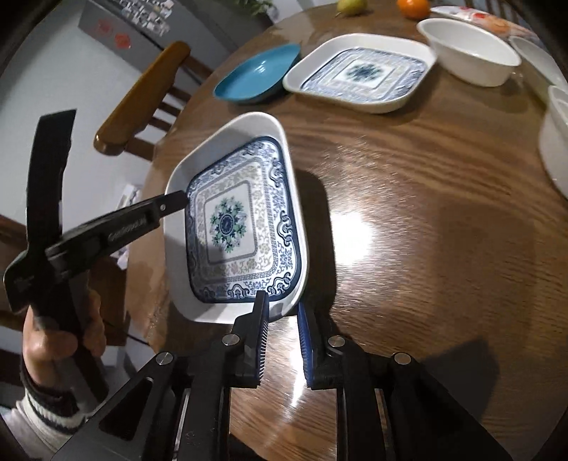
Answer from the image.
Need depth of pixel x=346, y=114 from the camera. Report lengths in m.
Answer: 0.167 meters
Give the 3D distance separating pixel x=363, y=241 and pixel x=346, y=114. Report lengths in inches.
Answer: 4.7 inches
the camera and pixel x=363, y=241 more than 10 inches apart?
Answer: No
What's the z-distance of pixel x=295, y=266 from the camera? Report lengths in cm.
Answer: 12.9 centimeters
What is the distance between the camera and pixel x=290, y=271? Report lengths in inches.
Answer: 5.1 inches
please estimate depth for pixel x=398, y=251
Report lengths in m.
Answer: 0.120 meters
